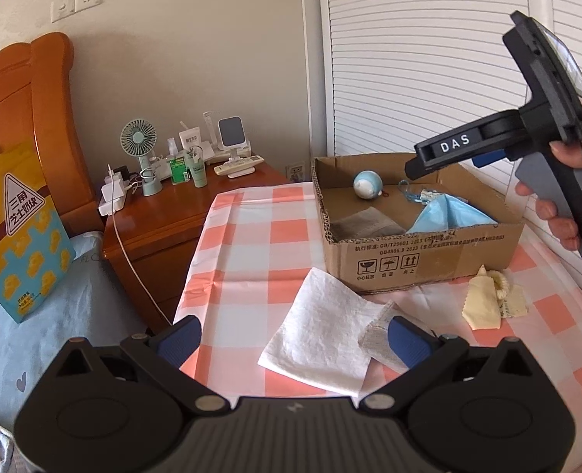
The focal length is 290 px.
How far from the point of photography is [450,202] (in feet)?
1.128

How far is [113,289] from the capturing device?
0.556 m

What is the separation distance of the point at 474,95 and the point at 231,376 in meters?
0.668

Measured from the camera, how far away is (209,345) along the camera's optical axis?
27.2 cm

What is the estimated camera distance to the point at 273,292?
1.077 feet

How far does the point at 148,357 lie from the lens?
73mm

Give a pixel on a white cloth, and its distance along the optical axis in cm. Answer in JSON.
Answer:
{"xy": [321, 334], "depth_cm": 26.1}

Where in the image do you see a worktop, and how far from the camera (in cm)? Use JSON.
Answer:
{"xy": [259, 238], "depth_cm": 41.5}

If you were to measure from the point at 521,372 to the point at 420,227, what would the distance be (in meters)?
0.286

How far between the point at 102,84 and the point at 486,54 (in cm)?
100.3

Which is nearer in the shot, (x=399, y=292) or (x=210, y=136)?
(x=399, y=292)

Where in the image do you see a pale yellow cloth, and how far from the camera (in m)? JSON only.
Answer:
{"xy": [487, 304], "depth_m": 0.256}

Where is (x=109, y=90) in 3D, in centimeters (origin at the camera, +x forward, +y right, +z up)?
(67.1, -55.4, 45.4)

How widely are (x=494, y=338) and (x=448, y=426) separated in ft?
0.906

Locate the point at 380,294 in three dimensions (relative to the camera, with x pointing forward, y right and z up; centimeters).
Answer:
(31.1, 10.1, -6.5)

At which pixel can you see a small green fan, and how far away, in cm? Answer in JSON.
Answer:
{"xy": [140, 141], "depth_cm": 65.3}

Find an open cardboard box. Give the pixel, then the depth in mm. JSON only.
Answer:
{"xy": [422, 253], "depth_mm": 281}

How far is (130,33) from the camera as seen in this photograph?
1.999 ft

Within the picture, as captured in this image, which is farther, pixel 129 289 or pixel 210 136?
pixel 210 136

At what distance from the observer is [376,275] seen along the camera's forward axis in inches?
11.63

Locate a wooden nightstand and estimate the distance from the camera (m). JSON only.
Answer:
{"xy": [167, 222], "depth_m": 0.587}

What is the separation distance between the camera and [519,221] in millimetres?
269

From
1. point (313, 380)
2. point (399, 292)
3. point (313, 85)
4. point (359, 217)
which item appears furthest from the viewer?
point (313, 85)
